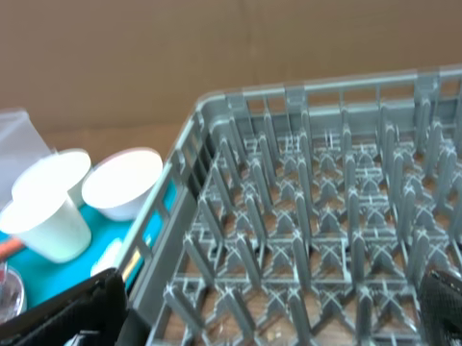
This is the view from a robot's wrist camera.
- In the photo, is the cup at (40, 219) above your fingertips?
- Yes
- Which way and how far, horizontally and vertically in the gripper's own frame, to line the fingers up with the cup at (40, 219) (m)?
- 0.276 metres to the left and 0.133 metres down
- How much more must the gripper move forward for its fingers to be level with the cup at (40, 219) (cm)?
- Approx. 23.6 centimetres
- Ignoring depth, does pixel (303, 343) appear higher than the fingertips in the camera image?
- No
